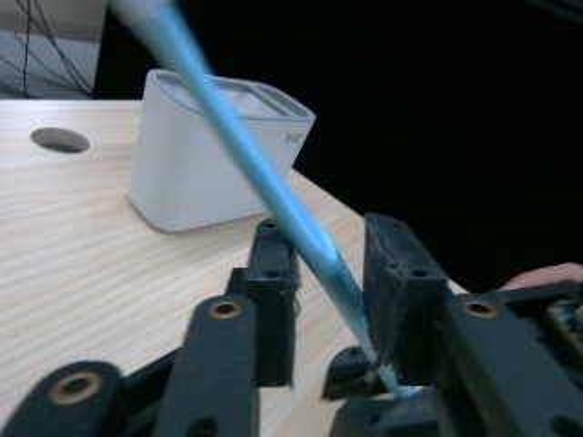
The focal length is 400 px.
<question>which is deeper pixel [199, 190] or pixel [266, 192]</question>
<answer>pixel [199, 190]</answer>
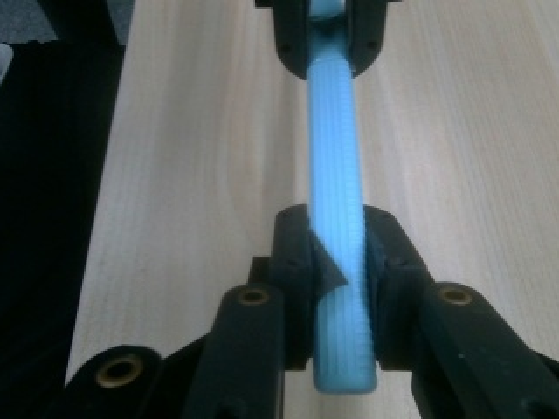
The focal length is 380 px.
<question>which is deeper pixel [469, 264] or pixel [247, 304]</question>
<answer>pixel [469, 264]</answer>
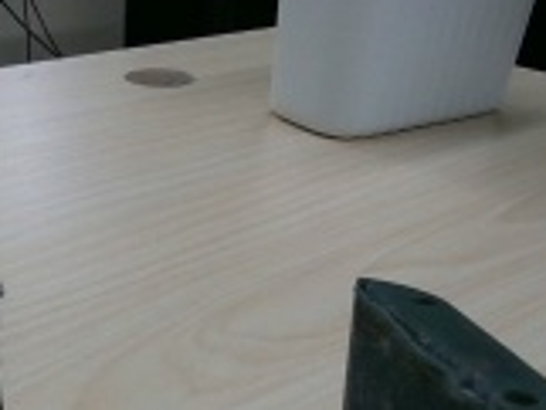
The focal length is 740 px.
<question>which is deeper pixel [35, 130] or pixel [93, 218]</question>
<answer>pixel [35, 130]</answer>
